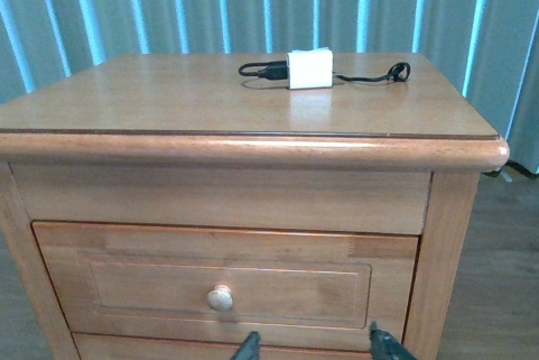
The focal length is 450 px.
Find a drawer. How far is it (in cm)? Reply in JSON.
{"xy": [308, 289], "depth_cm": 44.1}
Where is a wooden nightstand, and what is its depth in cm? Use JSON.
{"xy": [184, 205], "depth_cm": 40.8}
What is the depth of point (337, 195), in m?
0.382
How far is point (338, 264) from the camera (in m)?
0.421
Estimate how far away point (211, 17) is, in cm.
134.9
